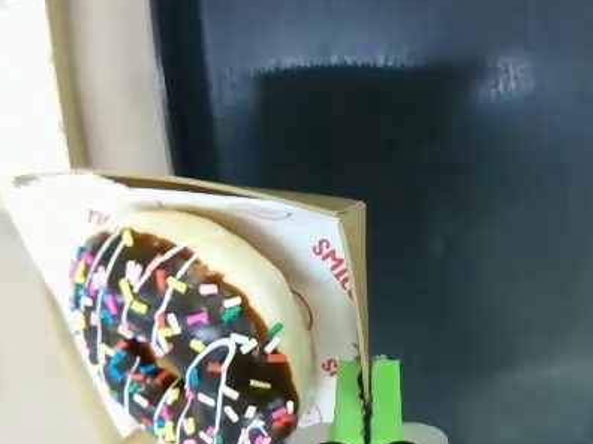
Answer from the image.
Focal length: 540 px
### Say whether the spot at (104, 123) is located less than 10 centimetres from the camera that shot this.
no

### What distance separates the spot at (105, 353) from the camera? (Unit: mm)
about 162 millimetres

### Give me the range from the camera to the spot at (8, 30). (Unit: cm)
about 31.0 centimetres

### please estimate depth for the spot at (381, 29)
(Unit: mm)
about 259 millimetres

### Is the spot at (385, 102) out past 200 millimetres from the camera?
yes

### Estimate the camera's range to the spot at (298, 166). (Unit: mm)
about 296 millimetres

